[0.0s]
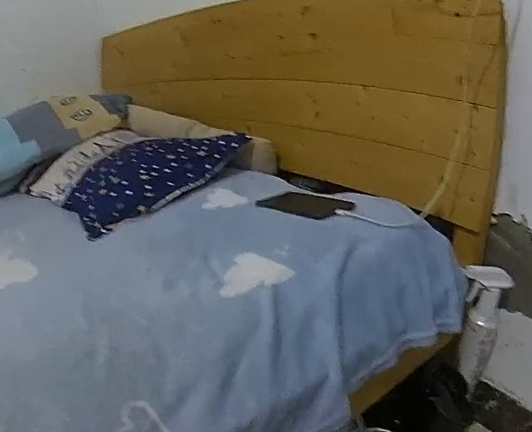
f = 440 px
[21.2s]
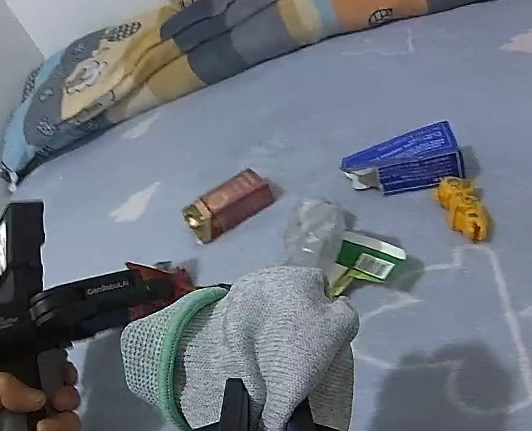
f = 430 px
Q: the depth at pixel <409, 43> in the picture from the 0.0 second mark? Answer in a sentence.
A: The depth of pixel <409, 43> in the picture from the 0.0 second mark is 67.0 cm.
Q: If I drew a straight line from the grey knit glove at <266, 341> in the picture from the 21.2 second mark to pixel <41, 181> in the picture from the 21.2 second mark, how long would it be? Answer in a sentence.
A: Measured in 3D, the distance from the grey knit glove at <266, 341> in the picture from the 21.2 second mark to pixel <41, 181> in the picture from the 21.2 second mark is 98.5 cm.
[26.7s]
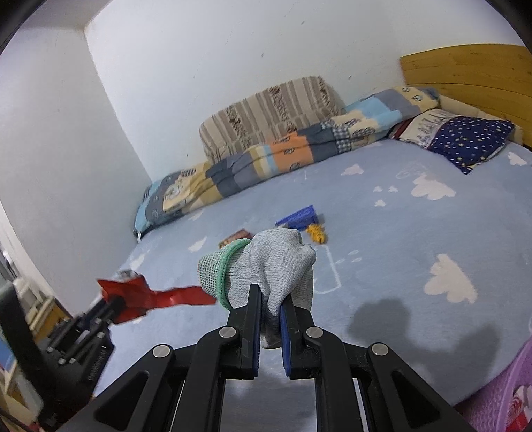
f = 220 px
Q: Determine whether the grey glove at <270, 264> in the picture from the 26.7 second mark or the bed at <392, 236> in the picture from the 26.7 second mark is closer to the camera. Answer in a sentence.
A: Between the grey glove at <270, 264> in the picture from the 26.7 second mark and the bed at <392, 236> in the picture from the 26.7 second mark, the one that comes first in depth is the grey glove.
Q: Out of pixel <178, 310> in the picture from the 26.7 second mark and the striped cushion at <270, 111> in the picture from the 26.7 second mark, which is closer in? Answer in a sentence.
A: Of pixel <178, 310> in the picture from the 26.7 second mark and the striped cushion at <270, 111> in the picture from the 26.7 second mark, the lower depth value goes to pixel <178, 310> in the picture from the 26.7 second mark.
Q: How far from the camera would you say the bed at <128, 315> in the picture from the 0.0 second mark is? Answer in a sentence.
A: The depth of the bed at <128, 315> in the picture from the 0.0 second mark is 45.8 cm.
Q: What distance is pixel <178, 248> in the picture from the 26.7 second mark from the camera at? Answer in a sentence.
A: The z-distance from the camera to pixel <178, 248> in the picture from the 26.7 second mark is 74.5 cm.
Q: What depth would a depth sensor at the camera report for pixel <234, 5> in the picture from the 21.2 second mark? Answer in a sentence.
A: The distance from the camera to pixel <234, 5> in the picture from the 21.2 second mark comes out to 78.5 cm.
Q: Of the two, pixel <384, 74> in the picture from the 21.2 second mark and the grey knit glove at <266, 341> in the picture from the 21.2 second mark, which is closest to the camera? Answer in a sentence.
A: Between pixel <384, 74> in the picture from the 21.2 second mark and the grey knit glove at <266, 341> in the picture from the 21.2 second mark, the one closer to the camera is the grey knit glove at <266, 341> in the picture from the 21.2 second mark.
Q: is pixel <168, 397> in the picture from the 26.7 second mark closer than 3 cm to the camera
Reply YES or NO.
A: NO.
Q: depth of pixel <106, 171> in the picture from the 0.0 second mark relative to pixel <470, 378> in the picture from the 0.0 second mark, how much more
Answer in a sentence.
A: With pixel <470, 378> in the picture from the 0.0 second mark set to zero depth, pixel <106, 171> in the picture from the 0.0 second mark sits at 14.8 cm.
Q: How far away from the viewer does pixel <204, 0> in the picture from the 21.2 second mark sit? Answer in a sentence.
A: From where the picture was taken, pixel <204, 0> in the picture from the 21.2 second mark is about 84.4 cm away.
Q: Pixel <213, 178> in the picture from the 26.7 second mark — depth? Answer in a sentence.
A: The estimated depth of pixel <213, 178> in the picture from the 26.7 second mark from the camera is 102.3 cm.
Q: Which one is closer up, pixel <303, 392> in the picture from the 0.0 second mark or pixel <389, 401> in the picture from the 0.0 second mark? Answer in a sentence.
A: Weighing pixel <303, 392> in the picture from the 0.0 second mark against pixel <389, 401> in the picture from the 0.0 second mark for camera distance, the nearer is pixel <303, 392> in the picture from the 0.0 second mark.
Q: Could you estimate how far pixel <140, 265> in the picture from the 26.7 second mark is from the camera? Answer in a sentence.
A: In camera coordinates, pixel <140, 265> in the picture from the 26.7 second mark has a depth of 77.3 cm.
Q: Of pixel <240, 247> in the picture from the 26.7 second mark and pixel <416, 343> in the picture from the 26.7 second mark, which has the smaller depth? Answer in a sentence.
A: Of pixel <240, 247> in the picture from the 26.7 second mark and pixel <416, 343> in the picture from the 26.7 second mark, the shallower in depth is pixel <240, 247> in the picture from the 26.7 second mark.
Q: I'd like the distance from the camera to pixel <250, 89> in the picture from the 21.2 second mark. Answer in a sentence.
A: The depth of pixel <250, 89> in the picture from the 21.2 second mark is 72.6 cm.
